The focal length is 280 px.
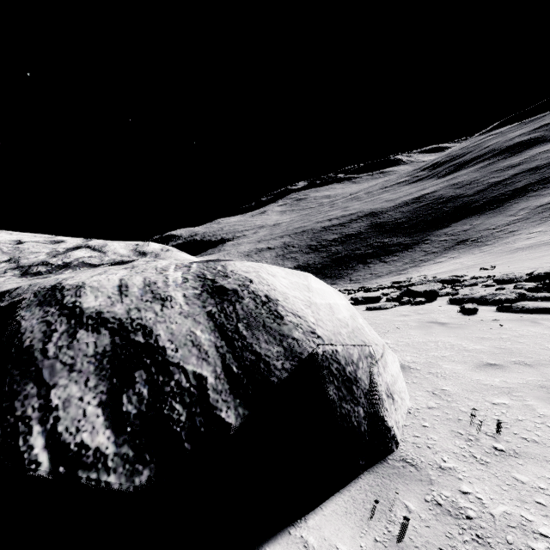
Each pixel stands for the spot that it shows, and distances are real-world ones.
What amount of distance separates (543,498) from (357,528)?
1.41 m

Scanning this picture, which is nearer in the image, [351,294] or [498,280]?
[498,280]

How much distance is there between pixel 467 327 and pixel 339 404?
17.0 ft

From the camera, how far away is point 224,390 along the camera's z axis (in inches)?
90.3

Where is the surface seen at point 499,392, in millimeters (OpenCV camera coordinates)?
(2822, 1473, 3453)

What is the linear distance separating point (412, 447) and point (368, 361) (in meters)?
0.88

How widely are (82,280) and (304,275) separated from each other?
8.41 ft

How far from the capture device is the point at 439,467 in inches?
96.6

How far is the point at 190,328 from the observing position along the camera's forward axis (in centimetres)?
248

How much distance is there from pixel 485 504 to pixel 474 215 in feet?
247

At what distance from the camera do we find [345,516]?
2119 mm

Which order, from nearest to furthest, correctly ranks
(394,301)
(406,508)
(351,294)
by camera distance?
(406,508)
(394,301)
(351,294)

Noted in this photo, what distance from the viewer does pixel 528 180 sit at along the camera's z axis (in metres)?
63.3

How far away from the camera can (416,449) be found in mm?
2691

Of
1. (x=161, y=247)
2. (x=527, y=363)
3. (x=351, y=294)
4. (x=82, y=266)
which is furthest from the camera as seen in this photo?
(x=351, y=294)

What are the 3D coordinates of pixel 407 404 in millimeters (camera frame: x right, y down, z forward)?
(1625, 1583, 3365)

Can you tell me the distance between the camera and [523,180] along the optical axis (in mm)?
64500

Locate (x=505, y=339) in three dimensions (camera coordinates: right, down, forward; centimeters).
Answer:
(431, 121, 514)

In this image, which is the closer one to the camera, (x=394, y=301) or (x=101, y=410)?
(x=101, y=410)

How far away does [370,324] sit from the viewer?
25.3 ft

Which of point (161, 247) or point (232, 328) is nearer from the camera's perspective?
point (232, 328)

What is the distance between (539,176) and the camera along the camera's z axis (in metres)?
62.1

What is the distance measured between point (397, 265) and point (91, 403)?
199 ft
